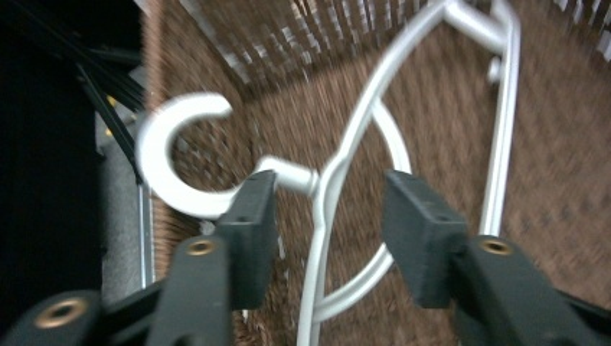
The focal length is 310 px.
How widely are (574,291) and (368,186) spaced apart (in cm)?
12.7

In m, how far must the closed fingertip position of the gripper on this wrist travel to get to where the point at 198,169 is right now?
0.090

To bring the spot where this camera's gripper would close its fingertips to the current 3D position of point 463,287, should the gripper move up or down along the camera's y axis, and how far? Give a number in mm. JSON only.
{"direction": "down", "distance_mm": 18}

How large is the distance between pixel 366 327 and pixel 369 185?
0.093 m

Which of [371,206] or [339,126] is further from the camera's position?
[339,126]

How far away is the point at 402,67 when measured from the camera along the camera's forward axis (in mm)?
248

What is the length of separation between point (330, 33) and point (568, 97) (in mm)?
172

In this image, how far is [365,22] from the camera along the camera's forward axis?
0.252 m

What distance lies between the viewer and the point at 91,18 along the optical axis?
96.8cm

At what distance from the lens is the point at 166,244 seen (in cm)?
12.8

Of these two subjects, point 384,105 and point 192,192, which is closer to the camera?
point 192,192

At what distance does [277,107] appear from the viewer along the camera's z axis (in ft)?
0.889

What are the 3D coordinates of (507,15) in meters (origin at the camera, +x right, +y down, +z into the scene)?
(0.145, -0.111, 0.219)

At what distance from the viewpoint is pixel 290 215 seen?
23.4 centimetres

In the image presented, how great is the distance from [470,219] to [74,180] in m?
1.171

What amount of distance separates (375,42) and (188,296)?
0.261 metres

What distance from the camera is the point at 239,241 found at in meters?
0.074

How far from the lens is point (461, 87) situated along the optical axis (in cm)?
22.8

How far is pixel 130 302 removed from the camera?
6.2 cm

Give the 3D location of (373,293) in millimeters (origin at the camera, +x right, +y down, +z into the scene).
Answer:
(45, 77, 199)

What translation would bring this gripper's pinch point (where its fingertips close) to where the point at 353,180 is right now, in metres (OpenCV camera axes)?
(0.026, -0.001, 0.116)

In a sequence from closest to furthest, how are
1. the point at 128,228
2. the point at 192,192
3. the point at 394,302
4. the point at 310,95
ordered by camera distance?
the point at 192,192 → the point at 394,302 → the point at 310,95 → the point at 128,228

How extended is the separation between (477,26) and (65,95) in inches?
48.34

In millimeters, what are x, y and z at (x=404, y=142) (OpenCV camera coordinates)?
(73, -22, 226)

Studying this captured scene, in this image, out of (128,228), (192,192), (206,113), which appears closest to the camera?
(192,192)

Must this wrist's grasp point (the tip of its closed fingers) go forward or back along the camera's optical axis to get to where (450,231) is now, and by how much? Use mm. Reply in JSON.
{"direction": "back", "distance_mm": 41}

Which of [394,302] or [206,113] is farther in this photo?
[394,302]
